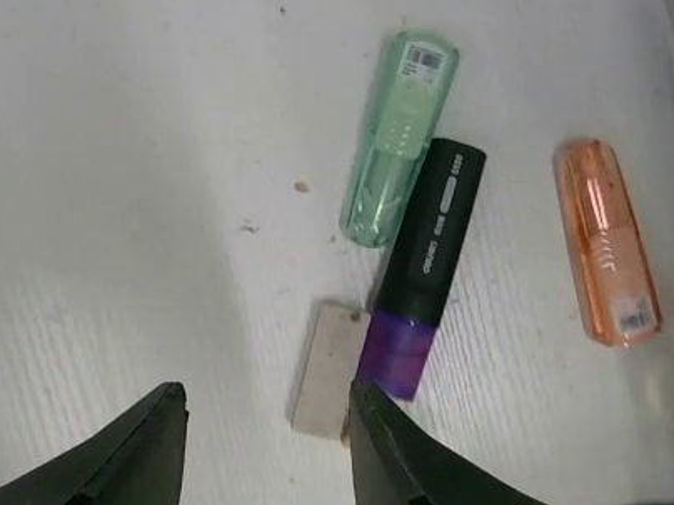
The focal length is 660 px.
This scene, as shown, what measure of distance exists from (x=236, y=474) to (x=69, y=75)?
178 mm

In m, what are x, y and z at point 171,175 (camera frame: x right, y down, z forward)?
(-0.068, -0.031, 0.269)

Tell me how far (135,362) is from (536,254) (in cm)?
17.4

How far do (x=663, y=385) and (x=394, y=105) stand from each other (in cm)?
16.7

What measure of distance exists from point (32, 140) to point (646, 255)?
254mm

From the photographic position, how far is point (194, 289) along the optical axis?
27.0 centimetres

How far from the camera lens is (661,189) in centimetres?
28.7

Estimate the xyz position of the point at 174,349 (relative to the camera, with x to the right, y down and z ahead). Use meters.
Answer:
(-0.068, 0.040, 0.270)

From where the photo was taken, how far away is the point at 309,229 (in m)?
0.274

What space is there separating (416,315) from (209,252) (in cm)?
8.8

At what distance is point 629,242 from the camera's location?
273 millimetres

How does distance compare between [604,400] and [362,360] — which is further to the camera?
[604,400]

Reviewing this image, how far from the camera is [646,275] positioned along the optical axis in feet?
0.899

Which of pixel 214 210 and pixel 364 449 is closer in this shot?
pixel 364 449

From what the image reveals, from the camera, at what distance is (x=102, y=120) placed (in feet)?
0.872

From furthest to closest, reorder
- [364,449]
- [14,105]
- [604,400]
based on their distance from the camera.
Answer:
[604,400]
[14,105]
[364,449]

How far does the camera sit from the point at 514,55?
280 mm

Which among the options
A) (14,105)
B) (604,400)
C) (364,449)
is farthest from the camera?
(604,400)

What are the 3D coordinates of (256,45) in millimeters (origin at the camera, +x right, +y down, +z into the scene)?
(-33, -83, 271)

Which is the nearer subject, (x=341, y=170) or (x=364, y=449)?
(x=364, y=449)

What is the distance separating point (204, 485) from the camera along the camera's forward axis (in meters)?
0.272

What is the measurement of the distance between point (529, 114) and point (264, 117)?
10.9 centimetres

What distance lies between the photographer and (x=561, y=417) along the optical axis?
11.24 inches
